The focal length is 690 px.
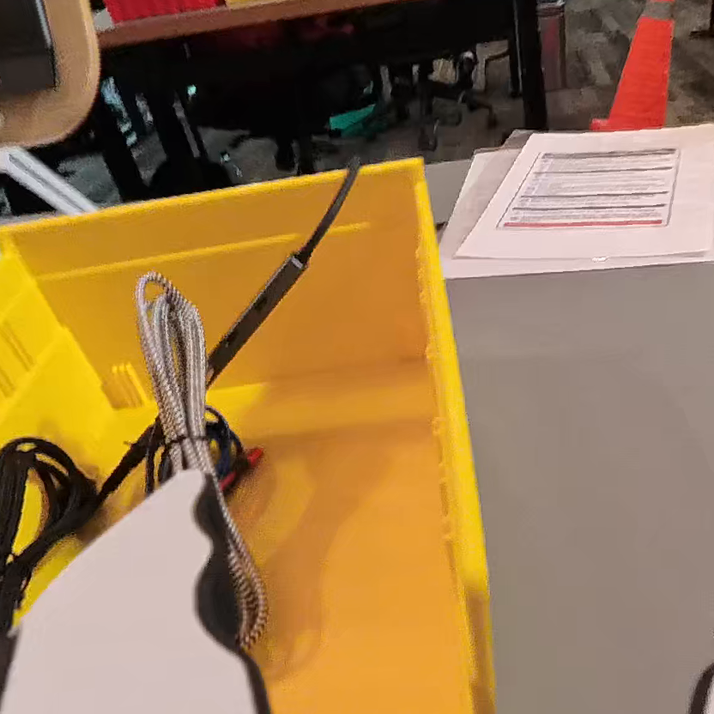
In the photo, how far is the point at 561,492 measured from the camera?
28.4 centimetres

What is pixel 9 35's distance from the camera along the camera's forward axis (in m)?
0.463

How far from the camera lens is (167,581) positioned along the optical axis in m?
0.097

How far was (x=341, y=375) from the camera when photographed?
405mm

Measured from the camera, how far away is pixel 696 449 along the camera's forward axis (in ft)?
0.938

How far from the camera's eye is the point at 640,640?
0.209 metres

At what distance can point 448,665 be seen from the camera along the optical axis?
21.9 cm

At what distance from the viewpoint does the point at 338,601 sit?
258 millimetres

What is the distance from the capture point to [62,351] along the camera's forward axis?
1.314 feet
